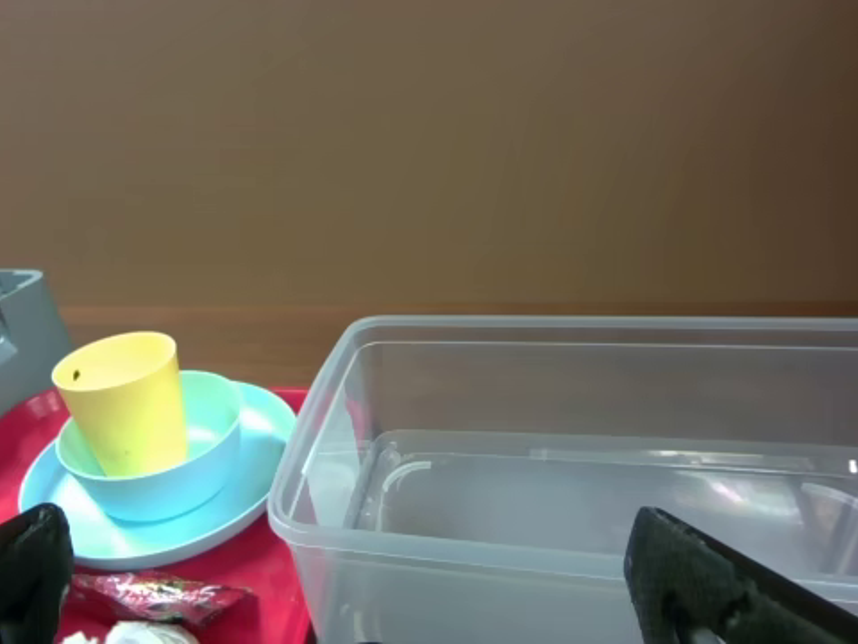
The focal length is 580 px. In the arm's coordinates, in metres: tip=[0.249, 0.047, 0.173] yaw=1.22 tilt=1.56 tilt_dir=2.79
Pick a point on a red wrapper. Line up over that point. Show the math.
Red wrapper: at (149, 596)
Going straight down, the gripper lands: below the picture
Error right in the picture ≈ -0.116 m
Error up in the picture ≈ 0.130 m
Picture right, in the arm's axes = (cos(yaw), sin(yaw)) = (cos(1.22), sin(1.22)) = (0.344, 0.939)
Picture up, in the arm's axes = (-sin(yaw), cos(yaw)) = (-0.939, 0.344)
Move = error right × picture right + error up × picture up = -0.116 × (0.344, 0.939) + 0.130 × (-0.939, 0.344) = (-0.162, -0.064) m
Goal = tip + move = (0.249, 0.047) + (-0.162, -0.064) = (0.087, -0.017) m
Length of the move = √((-0.162)² + (-0.064)²) = 0.174 m
Lined up before the move (within 0.02 m)? 0.174 ≥ 0.02, so no
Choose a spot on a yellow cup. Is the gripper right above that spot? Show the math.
Yellow cup: at (117, 376)
Going straight down, the gripper lands: below the picture
Error right in the picture ≈ -0.155 m
Error up in the picture ≈ 0.237 m
Picture right, in the arm's axes = (cos(yaw), sin(yaw)) = (cos(1.22), sin(1.22)) = (0.344, 0.939)
Picture up, in the arm's axes = (-sin(yaw), cos(yaw)) = (-0.939, 0.344)
Move = error right × picture right + error up × picture up = -0.155 × (0.344, 0.939) + 0.237 × (-0.939, 0.344) = (-0.276, -0.064) m
Goal = tip + move = (0.249, 0.047) + (-0.276, -0.064) = (-0.027, -0.017) m
Length of the move = √((-0.276)² + (-0.064)²) = 0.283 m
Lined up (within 0.02 m)? 0.283 ≥ 0.02, so no
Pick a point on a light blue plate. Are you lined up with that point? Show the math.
Light blue plate: at (117, 544)
Going straight down, the gripper lands: below the picture
Error right in the picture ≈ -0.149 m
Error up in the picture ≈ 0.171 m
Picture right, in the arm's axes = (cos(yaw), sin(yaw)) = (cos(1.22), sin(1.22)) = (0.344, 0.939)
Picture up, in the arm's axes = (-sin(yaw), cos(yaw)) = (-0.939, 0.344)
Move = error right × picture right + error up × picture up = -0.149 × (0.344, 0.939) + 0.171 × (-0.939, 0.344) = (-0.212, -0.081) m
Goal = tip + move = (0.249, 0.047) + (-0.212, -0.081) = (0.037, -0.034) m
Length of the move = √((-0.212)² + (-0.081)²) = 0.227 m
Lined up (within 0.02 m)? 0.227 ≥ 0.02, so no
